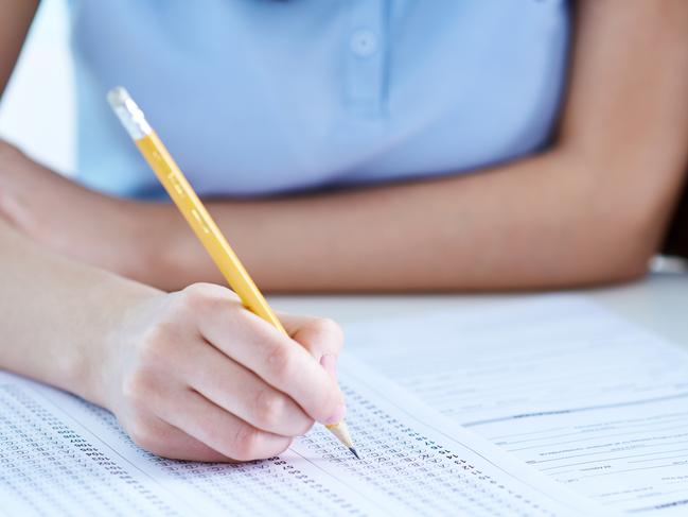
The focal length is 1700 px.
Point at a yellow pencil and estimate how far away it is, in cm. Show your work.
Pixel: (199, 218)
Endpoints: (110, 90), (355, 453)
Size in the image = √((355 - 110)² + (453 - 90)²) = 438 px
True size ≈ 17.5 cm
Distance from the camera = focal length × true size / size in the image = 1700 × 17.5 / 438 = 67.9 cm
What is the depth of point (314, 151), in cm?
99.6
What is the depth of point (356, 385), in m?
0.806
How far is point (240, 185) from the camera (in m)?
1.016
